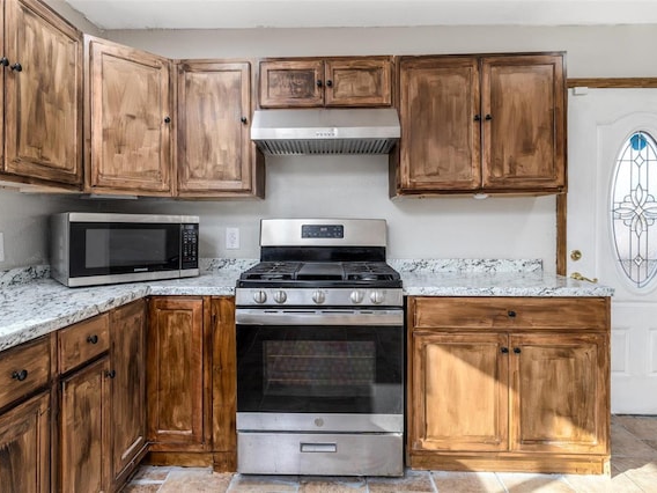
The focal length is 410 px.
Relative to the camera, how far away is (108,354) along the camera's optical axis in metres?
1.65

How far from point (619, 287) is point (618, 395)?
2.21 ft

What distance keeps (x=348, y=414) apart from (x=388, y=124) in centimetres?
144

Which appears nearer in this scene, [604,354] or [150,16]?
[604,354]

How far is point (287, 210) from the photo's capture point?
2.60m

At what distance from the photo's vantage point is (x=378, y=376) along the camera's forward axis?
6.33 feet

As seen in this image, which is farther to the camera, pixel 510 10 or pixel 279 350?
pixel 510 10

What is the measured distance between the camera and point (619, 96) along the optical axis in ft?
8.43

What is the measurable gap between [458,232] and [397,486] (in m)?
1.46

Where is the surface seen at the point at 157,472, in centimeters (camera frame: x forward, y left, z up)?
(200, 84, -111)

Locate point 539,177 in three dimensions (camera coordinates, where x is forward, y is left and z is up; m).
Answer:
(2.21, -1.11, 0.36)

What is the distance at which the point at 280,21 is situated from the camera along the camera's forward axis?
2512 mm

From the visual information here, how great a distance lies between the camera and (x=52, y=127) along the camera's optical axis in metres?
1.75

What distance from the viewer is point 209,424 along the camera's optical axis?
2.00m

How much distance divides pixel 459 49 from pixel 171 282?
220 cm

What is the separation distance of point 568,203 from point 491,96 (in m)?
0.91

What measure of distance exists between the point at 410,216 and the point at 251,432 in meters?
1.52

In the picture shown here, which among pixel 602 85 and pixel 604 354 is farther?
pixel 602 85

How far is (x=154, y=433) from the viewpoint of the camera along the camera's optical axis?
1.99 meters

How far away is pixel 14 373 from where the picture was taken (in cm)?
113

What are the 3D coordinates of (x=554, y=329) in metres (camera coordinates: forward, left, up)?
(1.95, -1.05, -0.39)
